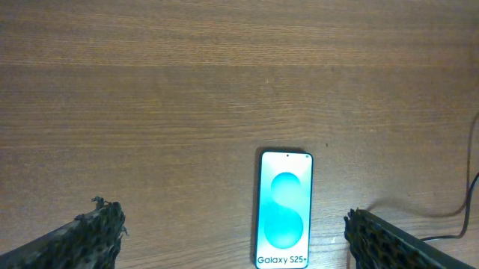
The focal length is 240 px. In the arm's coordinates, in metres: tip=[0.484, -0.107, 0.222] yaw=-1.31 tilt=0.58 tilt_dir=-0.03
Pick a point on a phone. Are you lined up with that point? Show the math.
Phone: pixel (283, 224)
Going straight down, the gripper lands at: (206, 176)
Gap right in the image ≈ 0.103 m
Gap up in the image ≈ -0.064 m
Image right, in the arm's axes = (cos(yaw), sin(yaw)) = (cos(-1.31), sin(-1.31)) = (0.258, -0.966)
Image up, in the arm's axes = (-sin(yaw), cos(yaw)) = (0.966, 0.258)
Move = gap right * image right + gap up * image up = 0.103 * (0.258, -0.966) + (-0.064) * (0.966, 0.258) = (-0.035, -0.116) m
Target = tip + move = (0.484, -0.107) + (-0.035, -0.116) = (0.449, -0.223) m
Length of the move = sqrt((-0.035)^2 + (-0.116)^2) = 0.121 m
Lined up (within 0.02 m)? 0.121 >= 0.02, so no
